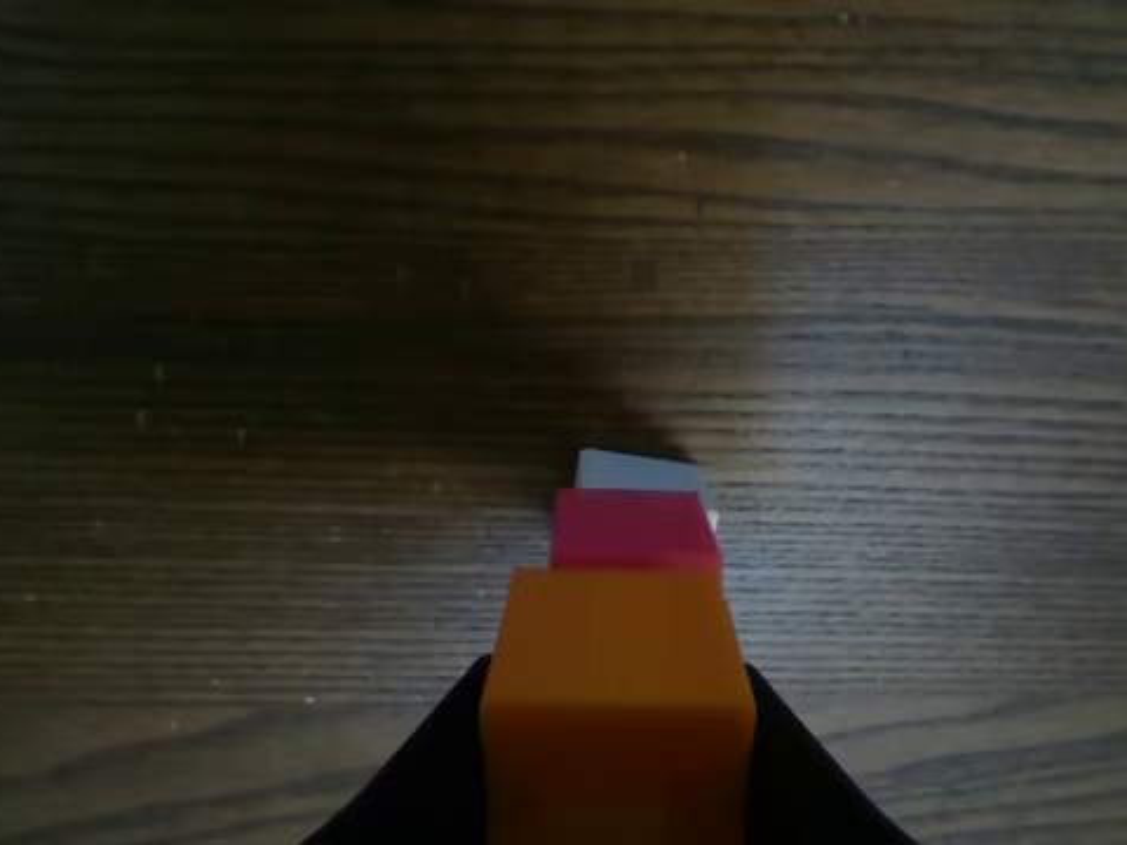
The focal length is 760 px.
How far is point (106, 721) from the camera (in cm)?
17.5
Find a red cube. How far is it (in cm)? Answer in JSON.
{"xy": [639, 529], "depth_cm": 11.7}
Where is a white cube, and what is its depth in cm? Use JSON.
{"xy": [642, 470], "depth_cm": 15.8}
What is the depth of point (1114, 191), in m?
0.150
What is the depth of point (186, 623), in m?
0.169
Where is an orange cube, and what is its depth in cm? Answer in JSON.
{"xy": [621, 681], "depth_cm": 7.8}
